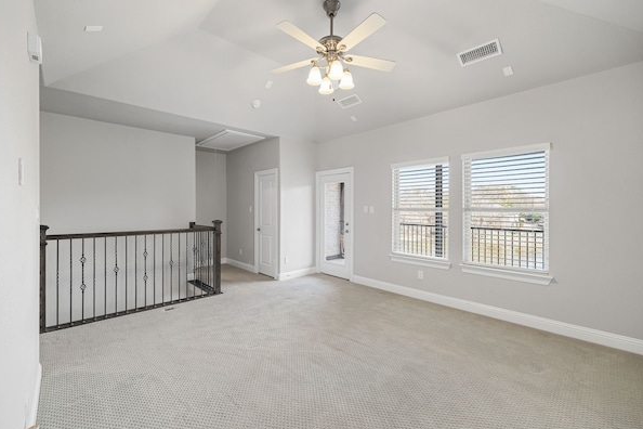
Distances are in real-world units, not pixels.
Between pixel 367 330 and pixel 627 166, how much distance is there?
305cm

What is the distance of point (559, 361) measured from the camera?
2907 millimetres

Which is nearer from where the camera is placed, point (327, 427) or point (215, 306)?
point (327, 427)

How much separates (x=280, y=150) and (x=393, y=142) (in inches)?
80.9

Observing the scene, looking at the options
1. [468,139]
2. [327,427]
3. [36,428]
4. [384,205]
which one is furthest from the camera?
[384,205]

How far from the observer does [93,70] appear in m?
3.44

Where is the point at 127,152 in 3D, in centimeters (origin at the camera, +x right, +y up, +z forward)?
(-318, 102, 511)

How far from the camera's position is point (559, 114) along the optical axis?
3497 mm

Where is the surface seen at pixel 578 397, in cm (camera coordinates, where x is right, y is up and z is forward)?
(189, -135, 237)

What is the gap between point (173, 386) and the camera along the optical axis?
2412 mm

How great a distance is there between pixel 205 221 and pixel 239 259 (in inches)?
49.2

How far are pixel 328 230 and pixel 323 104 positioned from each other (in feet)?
7.75

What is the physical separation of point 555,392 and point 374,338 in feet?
5.01

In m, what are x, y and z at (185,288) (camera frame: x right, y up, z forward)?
(-2.51, -1.36, 5.77)

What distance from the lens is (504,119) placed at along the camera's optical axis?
3.87m

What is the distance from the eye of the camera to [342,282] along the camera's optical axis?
569cm

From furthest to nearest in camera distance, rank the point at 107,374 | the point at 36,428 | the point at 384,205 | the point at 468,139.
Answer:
the point at 384,205
the point at 468,139
the point at 107,374
the point at 36,428

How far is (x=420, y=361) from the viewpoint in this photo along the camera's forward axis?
2871 millimetres

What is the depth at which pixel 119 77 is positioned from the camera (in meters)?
3.61

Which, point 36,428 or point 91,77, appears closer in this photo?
point 36,428

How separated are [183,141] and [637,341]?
6667 millimetres

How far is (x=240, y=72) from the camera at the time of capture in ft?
13.7

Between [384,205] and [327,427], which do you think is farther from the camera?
[384,205]
